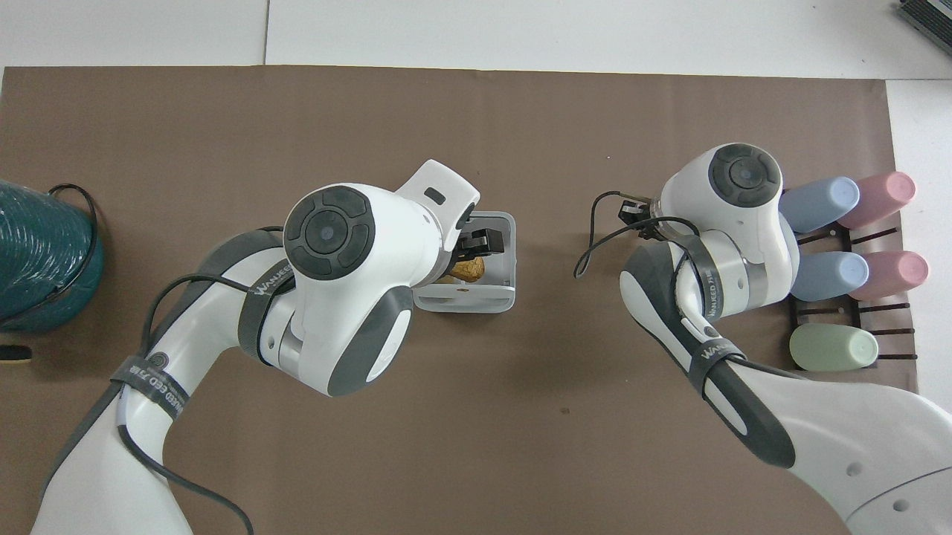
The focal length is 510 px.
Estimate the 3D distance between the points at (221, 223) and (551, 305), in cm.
58.9
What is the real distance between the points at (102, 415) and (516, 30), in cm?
86.7
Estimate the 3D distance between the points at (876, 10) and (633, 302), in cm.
88.0
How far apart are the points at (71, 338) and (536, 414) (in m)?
0.788
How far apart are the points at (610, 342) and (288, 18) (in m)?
0.826
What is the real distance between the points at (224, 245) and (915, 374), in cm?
106.0
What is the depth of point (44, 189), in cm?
88.9
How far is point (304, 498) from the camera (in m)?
0.822
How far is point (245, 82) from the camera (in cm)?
92.6
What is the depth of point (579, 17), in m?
0.954
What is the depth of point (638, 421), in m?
0.851
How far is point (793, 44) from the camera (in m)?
0.946
